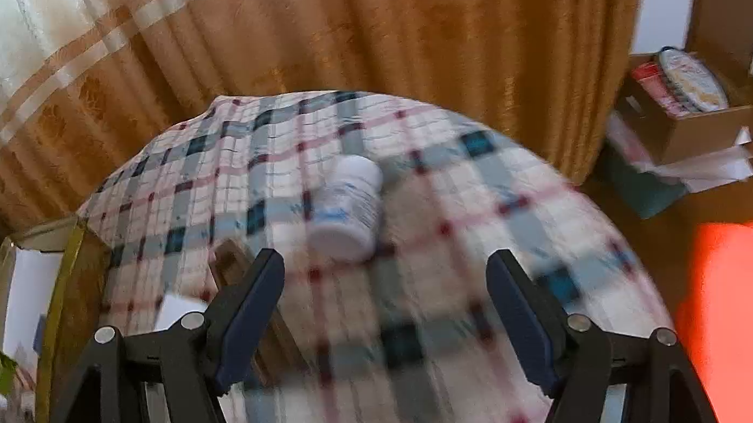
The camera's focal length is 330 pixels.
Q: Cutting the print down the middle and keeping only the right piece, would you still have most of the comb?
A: no
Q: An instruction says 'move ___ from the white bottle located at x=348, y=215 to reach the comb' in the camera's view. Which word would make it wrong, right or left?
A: right
